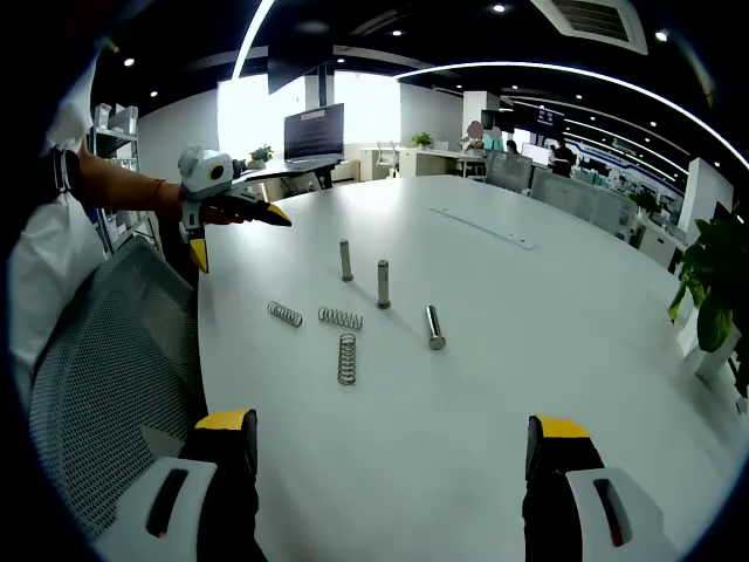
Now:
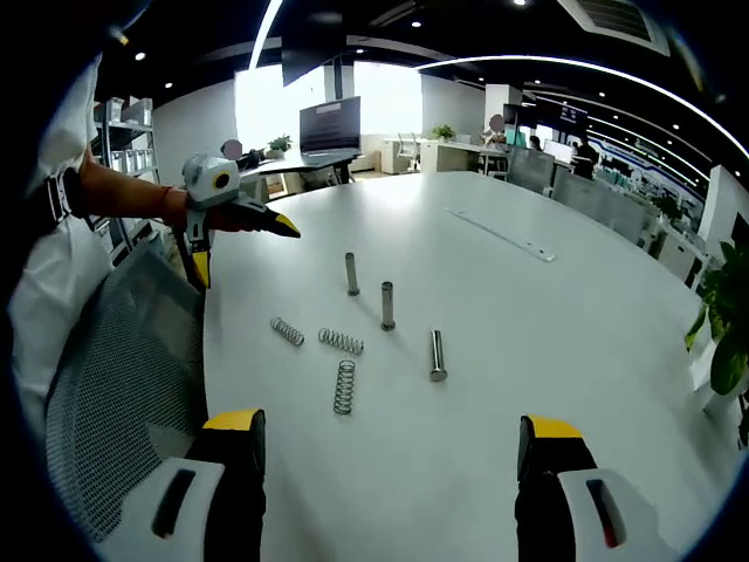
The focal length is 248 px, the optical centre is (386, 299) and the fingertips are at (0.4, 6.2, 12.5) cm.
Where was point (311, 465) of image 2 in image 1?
[317, 438]
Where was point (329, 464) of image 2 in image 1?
[335, 435]
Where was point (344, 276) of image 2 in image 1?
[338, 264]
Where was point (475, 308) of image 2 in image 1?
[465, 288]
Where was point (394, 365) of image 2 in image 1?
[393, 338]
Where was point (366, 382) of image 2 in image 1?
[367, 354]
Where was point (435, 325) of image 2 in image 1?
[429, 301]
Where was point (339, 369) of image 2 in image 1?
[340, 343]
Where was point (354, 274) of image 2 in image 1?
[348, 261]
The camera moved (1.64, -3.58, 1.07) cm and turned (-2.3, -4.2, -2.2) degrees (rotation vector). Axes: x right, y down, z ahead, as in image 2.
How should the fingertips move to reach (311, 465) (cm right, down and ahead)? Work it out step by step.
Match in image 1: (317, 438)
Lens distortion: too large to triangulate
Depth by eye ≈ 16.3 cm
Right of the camera ≈ -6.1 cm
Down from the camera ≈ 13.6 cm
From the fingertips = (right, down, depth) - fingertips = (-6.1, 13.6, 16.3) - (0.4, 6.2, 12.5) = (-6.5, 7.4, 3.8) cm
Would the fingertips close on that exact spot? no
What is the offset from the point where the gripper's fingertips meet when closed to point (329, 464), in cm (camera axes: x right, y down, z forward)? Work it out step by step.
Match in image 1: (335, 435)
Lens distortion: too large to triangulate
Depth by eye ≈ 16.5 cm
Right of the camera ≈ -4.6 cm
Down from the camera ≈ 13.3 cm
From the fingertips = (right, down, depth) - fingertips = (-4.6, 13.3, 16.5) - (0.4, 6.2, 12.5) = (-5.0, 7.1, 4.0) cm
Would the fingertips close on that exact spot? no
